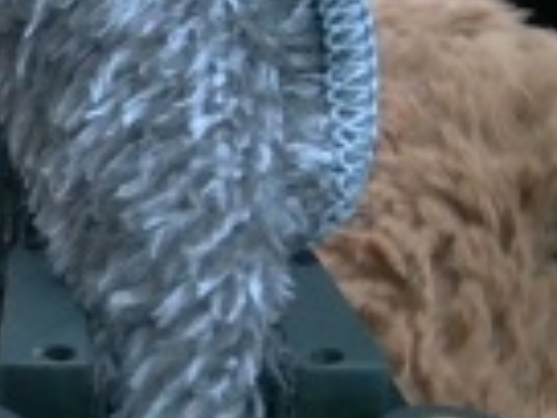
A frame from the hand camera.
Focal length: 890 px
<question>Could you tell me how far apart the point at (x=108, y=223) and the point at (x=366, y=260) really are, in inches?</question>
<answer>3.0</answer>
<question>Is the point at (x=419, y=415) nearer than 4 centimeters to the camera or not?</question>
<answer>No</answer>
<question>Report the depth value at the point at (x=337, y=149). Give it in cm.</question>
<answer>10.9</answer>
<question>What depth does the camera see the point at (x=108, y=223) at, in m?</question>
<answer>0.089</answer>
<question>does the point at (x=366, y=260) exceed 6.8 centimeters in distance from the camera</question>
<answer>Yes</answer>
